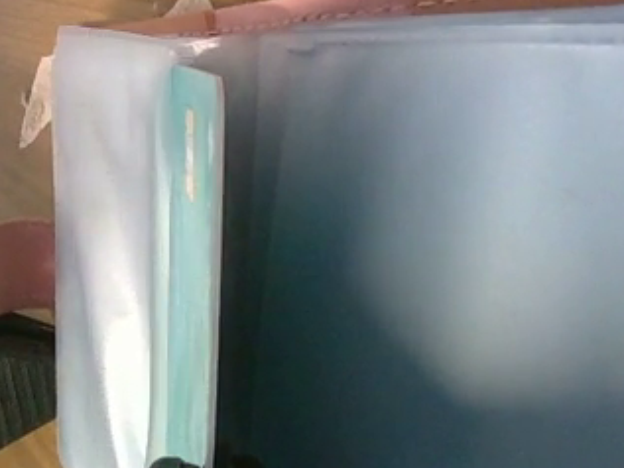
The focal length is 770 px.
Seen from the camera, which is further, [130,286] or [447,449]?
[130,286]

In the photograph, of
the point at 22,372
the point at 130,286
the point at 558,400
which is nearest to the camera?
the point at 558,400

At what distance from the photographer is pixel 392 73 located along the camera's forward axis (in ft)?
0.270

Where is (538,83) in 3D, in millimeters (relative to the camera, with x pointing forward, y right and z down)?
(71, 20, -13)

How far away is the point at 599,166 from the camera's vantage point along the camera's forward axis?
0.067m

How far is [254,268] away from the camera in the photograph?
0.101 metres

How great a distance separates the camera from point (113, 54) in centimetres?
11.9

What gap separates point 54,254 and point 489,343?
0.102 metres

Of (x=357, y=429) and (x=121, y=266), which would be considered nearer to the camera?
(x=357, y=429)

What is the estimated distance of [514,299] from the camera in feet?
0.246

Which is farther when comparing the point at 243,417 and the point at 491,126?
the point at 243,417

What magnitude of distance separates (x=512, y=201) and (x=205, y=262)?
3.7 cm

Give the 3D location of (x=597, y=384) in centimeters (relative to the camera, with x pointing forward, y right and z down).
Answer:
(7.0, 2.4, 1.3)

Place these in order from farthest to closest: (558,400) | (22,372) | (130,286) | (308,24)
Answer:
(22,372)
(130,286)
(308,24)
(558,400)

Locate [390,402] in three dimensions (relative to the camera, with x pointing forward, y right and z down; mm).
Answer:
(88, 9, 19)

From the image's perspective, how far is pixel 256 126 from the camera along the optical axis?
99 mm

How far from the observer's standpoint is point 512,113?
2.86 inches

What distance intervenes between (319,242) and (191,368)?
0.90 inches

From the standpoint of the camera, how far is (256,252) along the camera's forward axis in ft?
0.331

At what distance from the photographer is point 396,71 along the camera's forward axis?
0.082m

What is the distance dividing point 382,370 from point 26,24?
0.143 m
